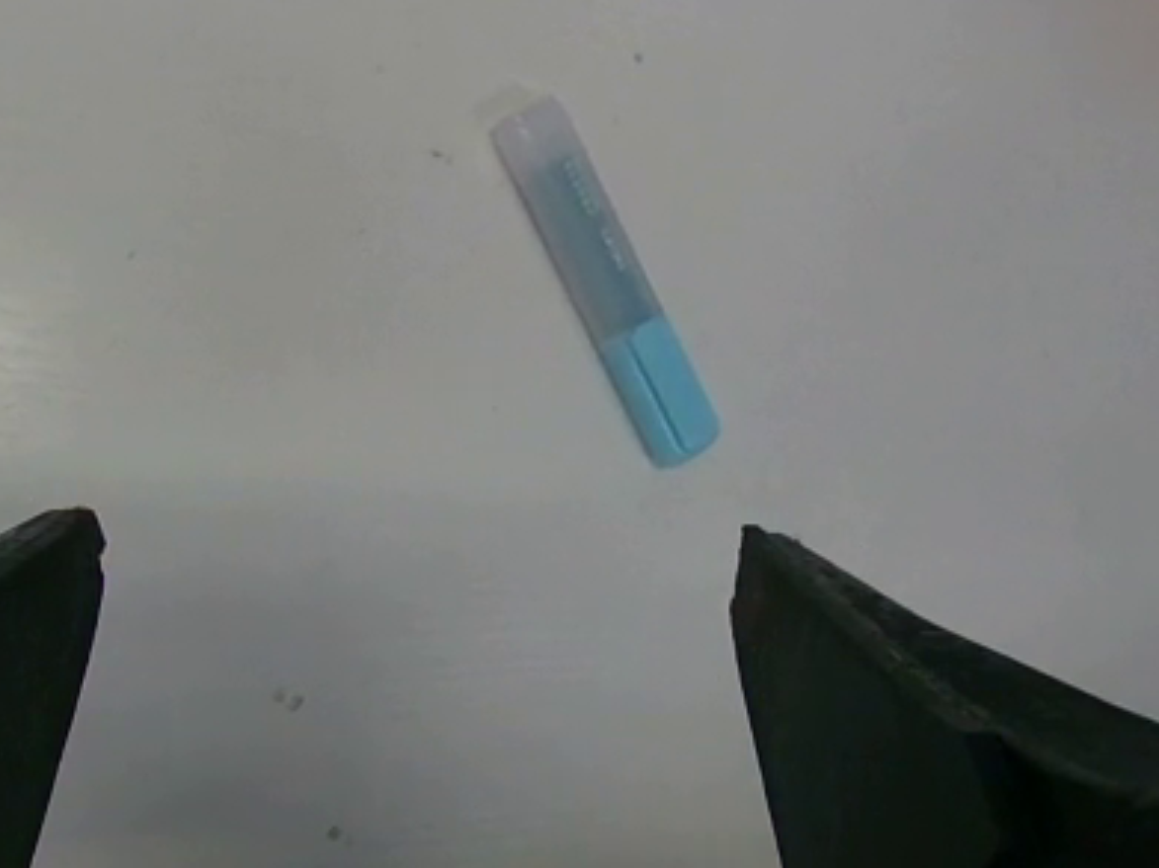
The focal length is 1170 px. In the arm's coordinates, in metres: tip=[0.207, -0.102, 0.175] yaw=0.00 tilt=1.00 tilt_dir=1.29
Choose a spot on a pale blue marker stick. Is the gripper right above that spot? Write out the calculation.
Pale blue marker stick: pixel (656, 383)
Spot straight below the gripper: (176, 511)
Offset right in the image ≈ 0.137 m
Offset up in the image ≈ 0.038 m
Image right, in the arm's axes = (cos(yaw), sin(yaw)) = (cos(0.00), sin(0.00)) = (1.000, 0.000)
Image up, in the arm's axes = (-sin(yaw), cos(yaw)) = (0.000, 1.000)
Move = offset right * image right + offset up * image up = 0.137 * (1.000, 0.000) + 0.038 * (0.000, 1.000) = (0.137, 0.038) m
New position = tip + move = (0.207, -0.102) + (0.137, 0.038) = (0.344, -0.064) m
Distance to move = sqrt(0.137^2 + 0.038^2) = 0.142 m
Lined up (within 0.02 m)? 0.142 >= 0.02, so no
